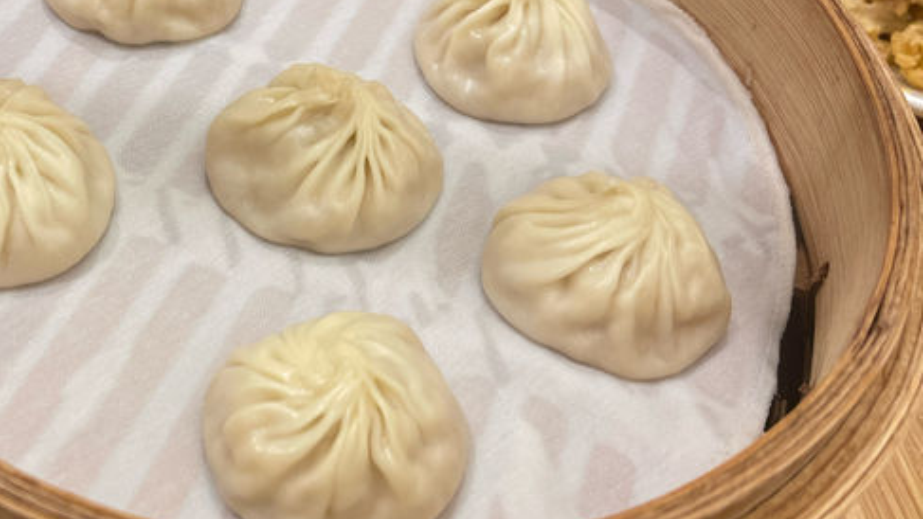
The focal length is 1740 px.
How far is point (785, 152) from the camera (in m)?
0.408
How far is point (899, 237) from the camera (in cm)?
33.7
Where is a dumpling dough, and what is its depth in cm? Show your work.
Location: (336, 434)
Endpoints: (203, 425), (467, 444)
Size in pixels = √((467 − 203)² + (444 − 425)²) = 265 px
Real size ≈ 5.4 cm
Depth = focal length × real size ÷ size in pixels = 1740 × 5.4 ÷ 265 = 35.5 cm
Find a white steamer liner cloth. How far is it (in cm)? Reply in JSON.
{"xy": [235, 286], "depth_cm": 39.1}
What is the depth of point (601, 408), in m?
0.376
